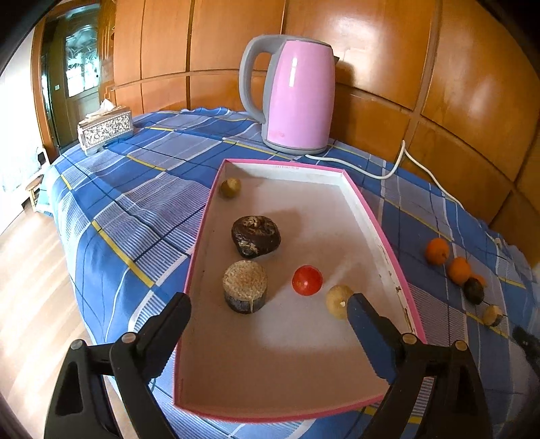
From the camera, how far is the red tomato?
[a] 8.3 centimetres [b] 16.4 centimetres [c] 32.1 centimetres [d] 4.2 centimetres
b
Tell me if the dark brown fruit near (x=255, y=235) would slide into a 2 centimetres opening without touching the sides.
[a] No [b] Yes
a
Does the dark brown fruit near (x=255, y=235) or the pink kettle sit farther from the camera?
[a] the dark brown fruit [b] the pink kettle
b
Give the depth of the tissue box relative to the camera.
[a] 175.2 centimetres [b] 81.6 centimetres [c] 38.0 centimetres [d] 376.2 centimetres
c
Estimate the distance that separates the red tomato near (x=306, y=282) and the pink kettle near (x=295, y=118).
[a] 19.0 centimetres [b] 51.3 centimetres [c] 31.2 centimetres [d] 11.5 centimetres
c
